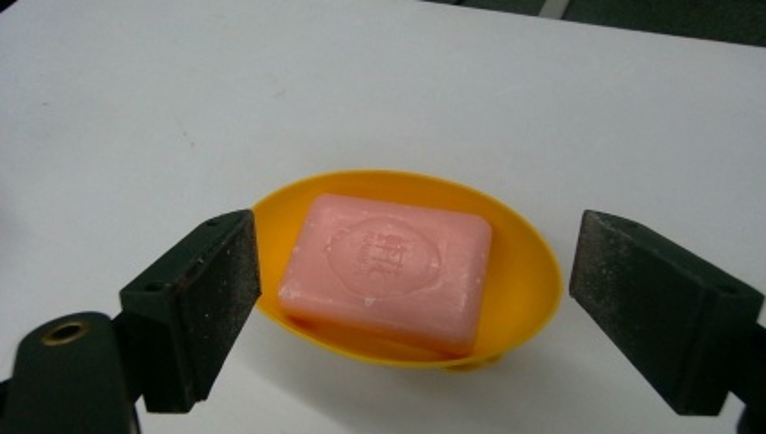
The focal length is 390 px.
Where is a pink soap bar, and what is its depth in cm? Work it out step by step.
Location: (387, 266)
Edges: (294, 250), (482, 288)
Apparent size = √((482 − 294)² + (288 − 250)²) = 192 px
True size ≈ 7.2 cm
Depth = focal length × true size ÷ apparent size = 390 × 7.2 ÷ 192 = 14.6 cm
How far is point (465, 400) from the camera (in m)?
0.169
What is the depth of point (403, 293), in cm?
13.9
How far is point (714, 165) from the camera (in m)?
0.206
